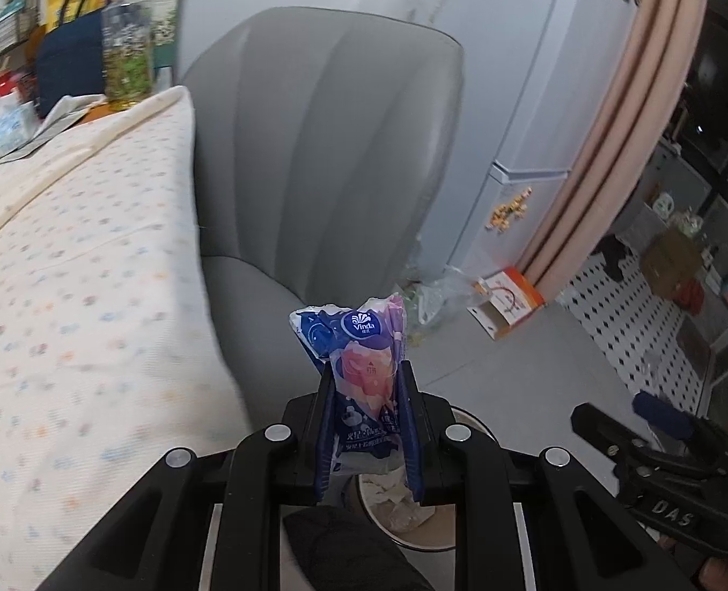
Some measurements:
What distance separates the orange box at pixel column 507, row 298 from the camera?
A: 1.16 m
B: 0.62 m
C: 2.18 m
A
is the grey floor at pixel column 526, row 363 more distant from the lens than the white fridge at pixel column 542, row 79
A: No
B: Yes
B
Checking: how far is the round waste bin at pixel column 419, row 529 from the white fridge at pixel column 542, row 79?
A: 0.69 m
B: 1.03 m
B
Does the grey chair at pixel column 323, row 159 appear deeper in the image than the round waste bin at pixel column 419, row 529?
A: No
B: Yes
A
How far is the grey floor at pixel column 526, row 363 from the orange box at pixel column 507, row 298?
A: 0.43 m
B: 0.26 m
B
How far does the camera sit from the crumpled tissue packet at pixel column 359, row 368?
A: 0.21 m
B: 0.03 m
C: 0.11 m
D: 0.06 m
C
